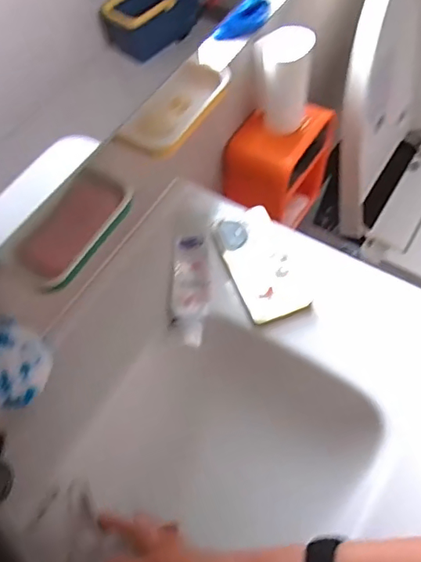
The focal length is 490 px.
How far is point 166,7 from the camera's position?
212.1 cm

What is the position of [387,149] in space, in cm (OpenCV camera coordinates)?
(42.2, -31.3, 118.6)

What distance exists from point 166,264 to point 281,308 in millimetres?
160

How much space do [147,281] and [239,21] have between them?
409 mm

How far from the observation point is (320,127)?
823 millimetres

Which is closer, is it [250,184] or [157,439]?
[157,439]

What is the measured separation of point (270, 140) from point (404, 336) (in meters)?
0.38

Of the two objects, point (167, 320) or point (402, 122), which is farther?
point (402, 122)

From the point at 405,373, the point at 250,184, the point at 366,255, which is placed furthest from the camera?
the point at 366,255

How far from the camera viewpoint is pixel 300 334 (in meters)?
0.58

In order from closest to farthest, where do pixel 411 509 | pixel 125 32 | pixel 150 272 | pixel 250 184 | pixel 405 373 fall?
pixel 411 509 < pixel 405 373 < pixel 150 272 < pixel 250 184 < pixel 125 32

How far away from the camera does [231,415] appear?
604 millimetres

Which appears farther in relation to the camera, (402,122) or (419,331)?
(402,122)

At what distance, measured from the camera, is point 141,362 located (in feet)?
1.98

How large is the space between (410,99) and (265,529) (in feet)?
3.28

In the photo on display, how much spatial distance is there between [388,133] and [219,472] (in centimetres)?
91.6

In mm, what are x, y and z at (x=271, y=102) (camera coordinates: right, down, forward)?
(92, -270, 757)

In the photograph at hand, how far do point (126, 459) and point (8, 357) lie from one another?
0.21m

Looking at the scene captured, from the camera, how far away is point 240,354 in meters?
0.61

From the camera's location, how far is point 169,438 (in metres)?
0.60

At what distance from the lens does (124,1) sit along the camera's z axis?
81.29 inches

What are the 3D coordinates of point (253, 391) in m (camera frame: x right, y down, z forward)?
(0.053, 0.138, 0.603)

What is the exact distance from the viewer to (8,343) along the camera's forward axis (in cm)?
45.9
